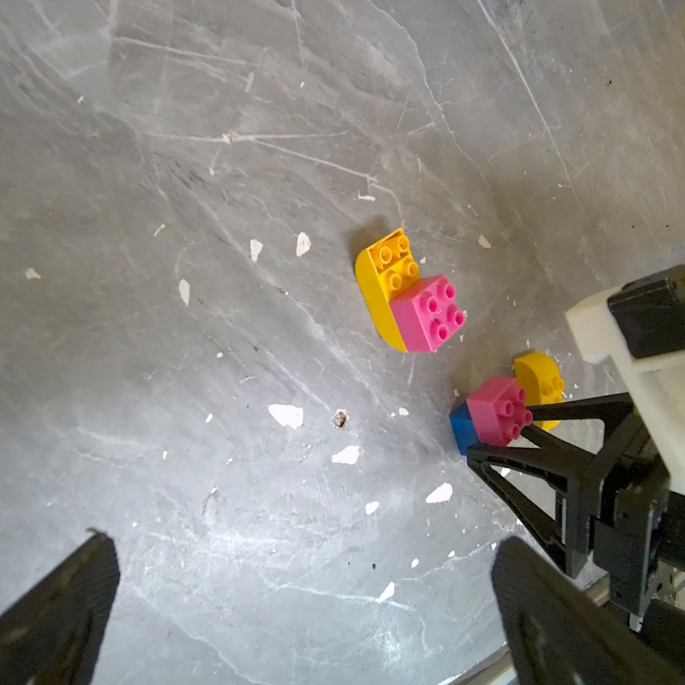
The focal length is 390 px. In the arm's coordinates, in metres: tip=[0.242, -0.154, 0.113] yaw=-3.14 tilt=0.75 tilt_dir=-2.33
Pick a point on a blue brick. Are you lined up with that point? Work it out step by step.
Blue brick: at (461, 429)
Where the gripper would land, going straight down: (180, 461)
Error right in the image: about 0.195 m
Error up in the image: about -0.002 m
Image right, in the arm's axes = (cos(yaw), sin(yaw)) = (cos(-3.14), sin(-3.14)) = (-1.000, -0.002)
Image up, in the arm's axes = (-sin(yaw), cos(yaw)) = (0.002, -1.000)
Move = error right * image right + error up * image up = 0.195 * (-1.000, -0.002) + (-0.002) * (0.002, -1.000) = (-0.195, 0.002) m
New position = tip + move = (0.242, -0.154) + (-0.195, 0.002) = (0.047, -0.152) m
Distance to move = sqrt((-0.195)^2 + 0.002^2) = 0.195 m
Lined up (within 0.02 m)? 0.195 >= 0.02, so no
